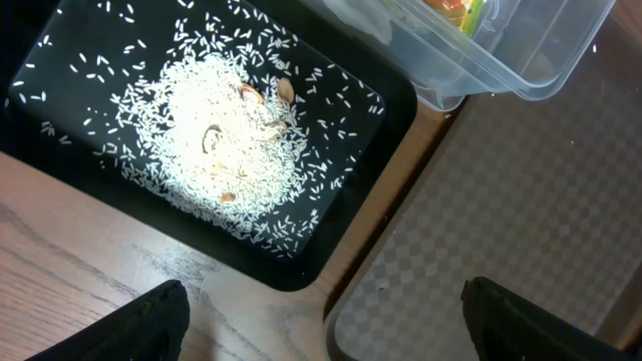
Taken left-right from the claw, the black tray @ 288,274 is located 2.8 centimetres to the left.
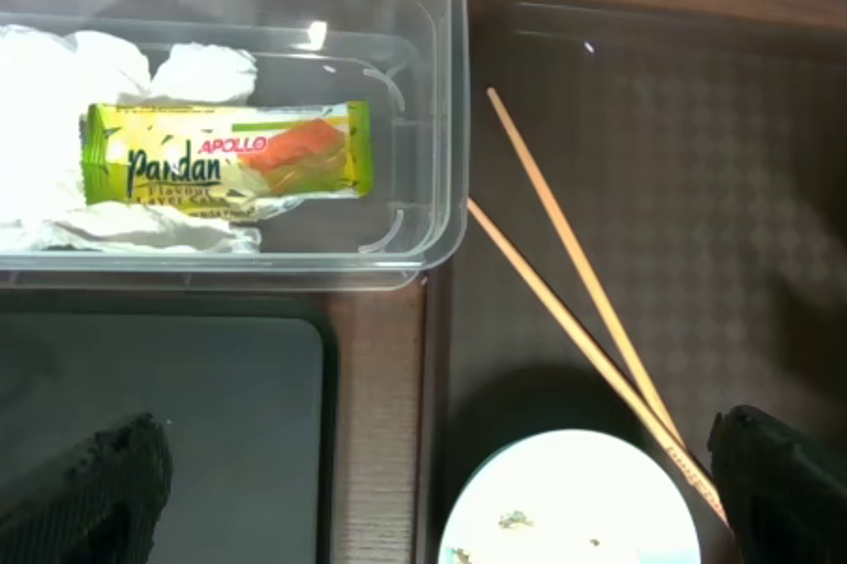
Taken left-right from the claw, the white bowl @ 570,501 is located 6.8 centimetres to the right.
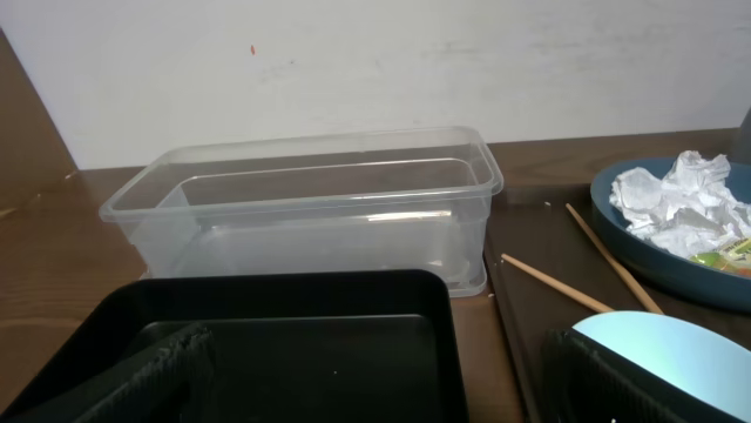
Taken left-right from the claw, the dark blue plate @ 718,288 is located 24.8 centimetres to the right.
